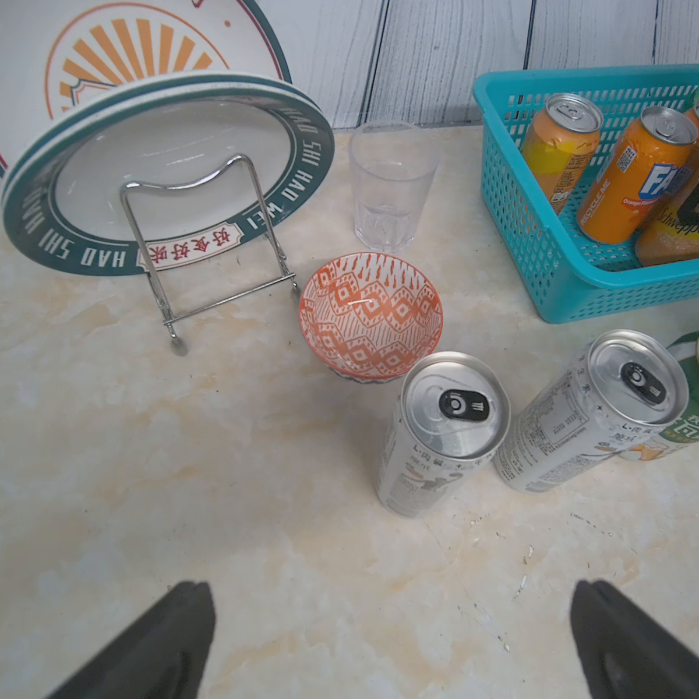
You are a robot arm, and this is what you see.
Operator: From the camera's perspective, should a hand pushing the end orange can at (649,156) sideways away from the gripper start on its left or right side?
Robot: left
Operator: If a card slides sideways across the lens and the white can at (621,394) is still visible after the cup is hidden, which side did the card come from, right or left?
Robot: left
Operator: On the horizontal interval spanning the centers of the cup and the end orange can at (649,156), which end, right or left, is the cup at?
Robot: left
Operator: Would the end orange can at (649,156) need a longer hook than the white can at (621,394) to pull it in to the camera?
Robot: yes
